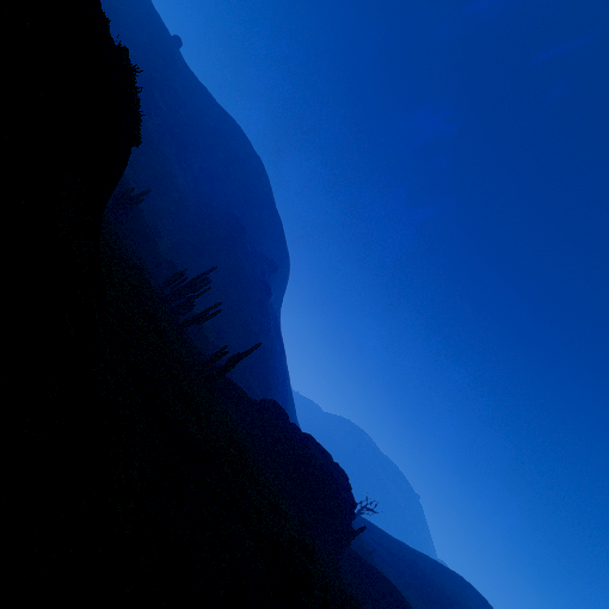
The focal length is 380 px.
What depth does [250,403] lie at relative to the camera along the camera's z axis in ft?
115

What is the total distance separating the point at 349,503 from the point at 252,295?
2055 inches

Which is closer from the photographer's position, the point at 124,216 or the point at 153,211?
the point at 124,216

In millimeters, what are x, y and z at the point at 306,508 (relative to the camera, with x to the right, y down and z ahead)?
(70, 14840, 27446)

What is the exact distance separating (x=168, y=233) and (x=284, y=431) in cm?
4341

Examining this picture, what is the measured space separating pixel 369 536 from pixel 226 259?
60697mm

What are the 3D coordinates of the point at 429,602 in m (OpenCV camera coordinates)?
(20.40, 49.12, 62.58)

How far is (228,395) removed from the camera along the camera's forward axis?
2922 centimetres

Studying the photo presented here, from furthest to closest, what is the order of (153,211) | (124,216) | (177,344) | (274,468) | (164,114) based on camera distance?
(164,114), (153,211), (124,216), (274,468), (177,344)

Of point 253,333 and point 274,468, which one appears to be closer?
point 274,468

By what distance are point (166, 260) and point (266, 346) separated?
29.8m

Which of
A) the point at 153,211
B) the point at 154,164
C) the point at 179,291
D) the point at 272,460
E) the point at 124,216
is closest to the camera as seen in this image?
the point at 272,460

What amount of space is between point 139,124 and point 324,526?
30.4 metres

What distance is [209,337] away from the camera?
50459 mm

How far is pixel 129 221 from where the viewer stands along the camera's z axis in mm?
40996

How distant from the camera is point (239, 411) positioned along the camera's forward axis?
30.4 m

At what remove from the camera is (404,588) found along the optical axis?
6231 cm

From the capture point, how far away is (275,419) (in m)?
33.7

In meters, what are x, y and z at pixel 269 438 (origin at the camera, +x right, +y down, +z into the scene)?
(-2.88, 10.74, 30.10)

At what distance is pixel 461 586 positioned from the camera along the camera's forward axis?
7752cm

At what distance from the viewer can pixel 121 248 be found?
23992 mm

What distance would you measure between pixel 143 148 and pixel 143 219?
2530 cm
